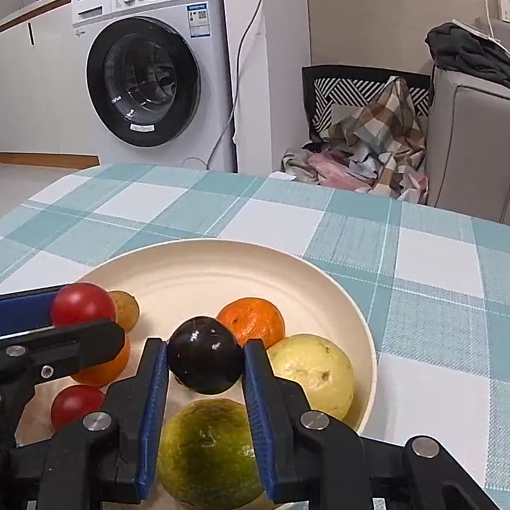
Suppose someone at the camera is told the red tomato near column 83, row 304 is rightward of the yellow fruit near column 316, row 376. Were they told the truth?
=> no
Switching sharp focus from the dark plum near column 205, row 355 to the tangerine near column 251, row 320, should the focus distance move farther or nearer?
=> farther
Which side of the yellow fruit near column 316, row 376, left or right as the camera sees it, would you poke so that it slides farther from the green citrus near column 210, row 454?
=> left
If a level laser beam moves upward across the image from its bottom, which of the green citrus near column 210, row 454 or the red tomato near column 83, row 304 does it cross first?
=> the green citrus
